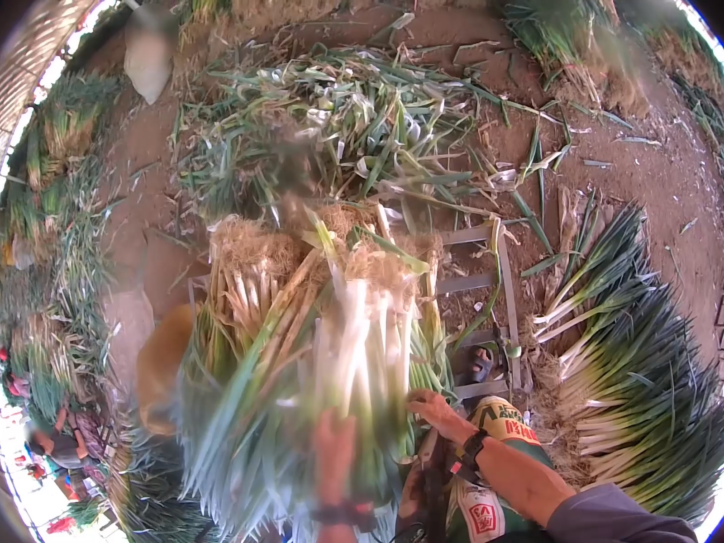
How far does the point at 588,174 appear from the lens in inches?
38.01

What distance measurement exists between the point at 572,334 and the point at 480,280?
1.968 feet

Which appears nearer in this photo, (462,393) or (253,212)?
(462,393)

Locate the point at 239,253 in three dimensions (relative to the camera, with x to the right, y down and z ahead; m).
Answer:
(-0.285, -0.043, 0.606)

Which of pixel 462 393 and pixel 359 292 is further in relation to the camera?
pixel 462 393

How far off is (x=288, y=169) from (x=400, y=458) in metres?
1.079

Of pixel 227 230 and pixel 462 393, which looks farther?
pixel 462 393

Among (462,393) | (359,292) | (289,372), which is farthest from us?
(462,393)

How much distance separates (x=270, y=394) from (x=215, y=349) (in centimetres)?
20.0

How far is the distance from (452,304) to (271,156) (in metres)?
0.967

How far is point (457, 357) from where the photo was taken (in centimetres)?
103.9

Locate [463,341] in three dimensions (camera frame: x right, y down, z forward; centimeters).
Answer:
(31.2, 21.4, 79.9)

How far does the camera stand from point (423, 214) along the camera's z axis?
3.539 feet

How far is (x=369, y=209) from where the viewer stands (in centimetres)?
76.5

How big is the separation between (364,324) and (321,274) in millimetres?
150

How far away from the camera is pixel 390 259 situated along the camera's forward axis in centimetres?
61.5

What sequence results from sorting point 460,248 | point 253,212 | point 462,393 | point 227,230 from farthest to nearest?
point 253,212 > point 460,248 > point 462,393 > point 227,230

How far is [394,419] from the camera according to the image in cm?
54.6

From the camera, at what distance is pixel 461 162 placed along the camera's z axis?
1.084 meters

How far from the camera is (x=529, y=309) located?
3.280ft

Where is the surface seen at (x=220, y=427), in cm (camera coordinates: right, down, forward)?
(-34.8, 37.4, 53.6)

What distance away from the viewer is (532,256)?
1.024 m

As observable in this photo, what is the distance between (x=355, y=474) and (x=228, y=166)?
123.9 centimetres
